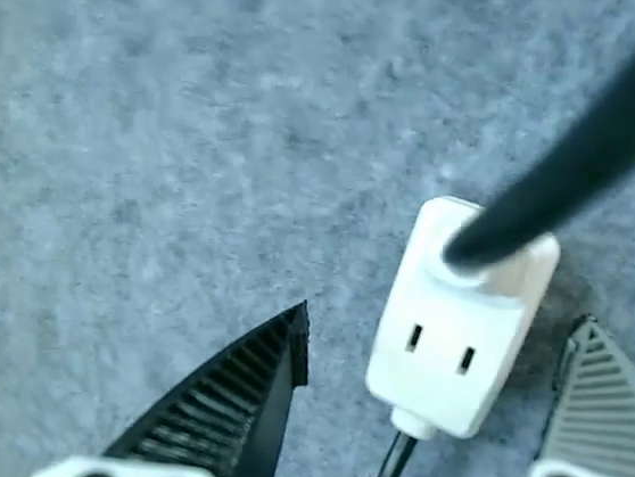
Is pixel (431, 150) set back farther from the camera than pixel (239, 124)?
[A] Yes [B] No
B
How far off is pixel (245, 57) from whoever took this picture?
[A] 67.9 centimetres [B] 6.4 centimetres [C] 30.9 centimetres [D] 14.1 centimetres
D
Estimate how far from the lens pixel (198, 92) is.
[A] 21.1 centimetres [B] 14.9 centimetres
B
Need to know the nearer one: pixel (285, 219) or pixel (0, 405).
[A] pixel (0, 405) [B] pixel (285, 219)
B
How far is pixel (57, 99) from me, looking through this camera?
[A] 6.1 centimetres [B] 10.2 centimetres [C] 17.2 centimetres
C
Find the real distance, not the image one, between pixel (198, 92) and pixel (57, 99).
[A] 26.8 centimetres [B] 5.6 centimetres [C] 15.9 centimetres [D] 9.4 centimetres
B
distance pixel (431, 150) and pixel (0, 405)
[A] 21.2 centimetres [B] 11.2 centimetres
A
